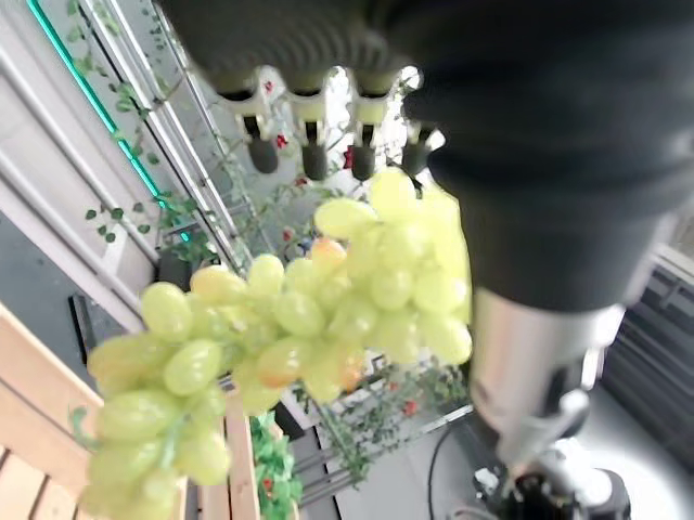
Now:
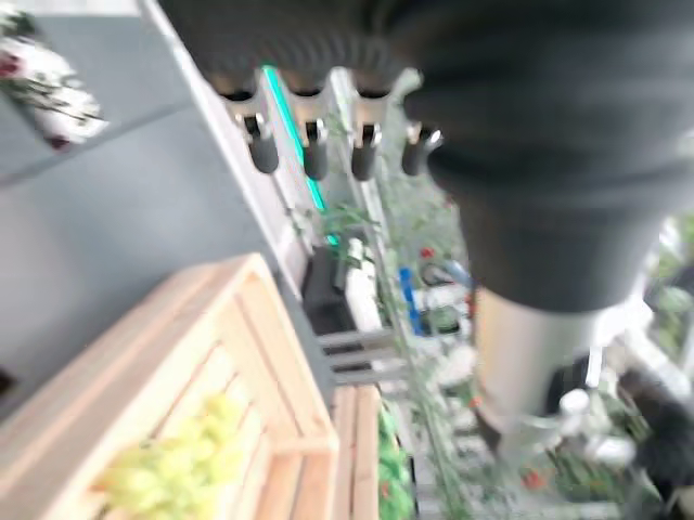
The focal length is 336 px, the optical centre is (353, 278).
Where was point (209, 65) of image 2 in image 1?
on the gripper
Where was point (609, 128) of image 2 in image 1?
on the gripper
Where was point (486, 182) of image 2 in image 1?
on the gripper
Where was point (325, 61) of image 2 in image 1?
on the gripper
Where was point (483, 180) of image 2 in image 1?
on the gripper
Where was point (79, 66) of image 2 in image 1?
out of view
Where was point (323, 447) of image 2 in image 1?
hidden
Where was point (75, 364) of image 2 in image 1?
out of view
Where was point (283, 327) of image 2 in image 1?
[41, 364]
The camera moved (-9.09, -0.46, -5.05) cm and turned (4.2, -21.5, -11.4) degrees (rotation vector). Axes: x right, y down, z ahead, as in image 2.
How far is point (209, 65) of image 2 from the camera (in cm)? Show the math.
Match in image 1: it moves with the camera, so can't triangulate
Depth ~ 9.0 cm
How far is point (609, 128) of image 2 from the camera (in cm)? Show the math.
Match in image 1: it moves with the camera, so can't triangulate
Depth ~ 5.1 cm
